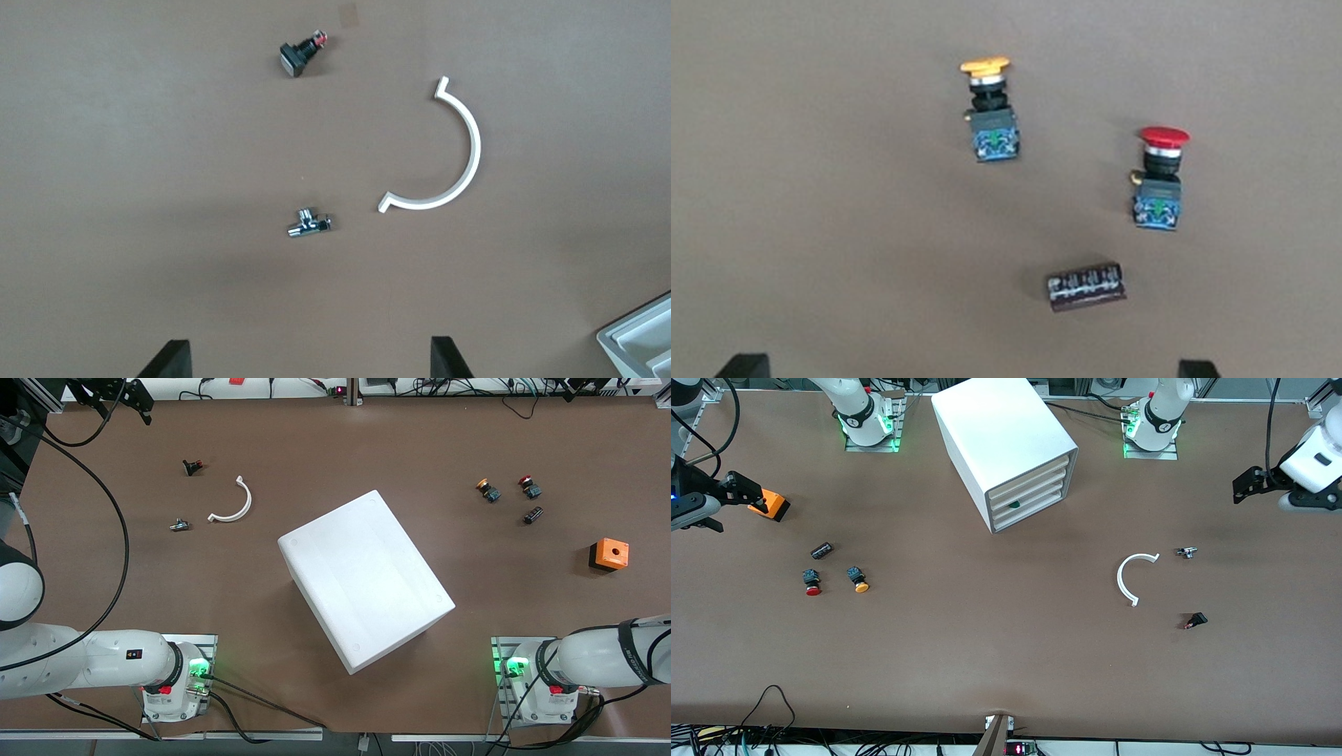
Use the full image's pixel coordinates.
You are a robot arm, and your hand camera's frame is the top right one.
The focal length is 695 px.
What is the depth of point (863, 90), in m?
0.576
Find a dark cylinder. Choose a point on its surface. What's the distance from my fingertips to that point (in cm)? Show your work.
Where the fingertips would meet: pixel (980, 377), depth ≈ 16.4 cm
Dark cylinder: pixel (1087, 287), depth ≈ 56.3 cm
Ahead = object depth - fingertip depth = 56.3 - 16.4 = 39.9 cm
Right of the fingertips ≈ 6.0 cm
Down from the fingertips ≈ 7.2 cm
Straight-line distance = √(ahead² + right² + down²) = √(39.9² + 6.0² + 7.2²) = 41.0 cm
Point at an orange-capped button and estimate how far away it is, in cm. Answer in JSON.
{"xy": [988, 108], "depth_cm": 55.1}
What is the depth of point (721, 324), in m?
0.606
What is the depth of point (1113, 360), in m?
0.591
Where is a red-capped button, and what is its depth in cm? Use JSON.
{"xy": [1160, 174], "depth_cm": 55.4}
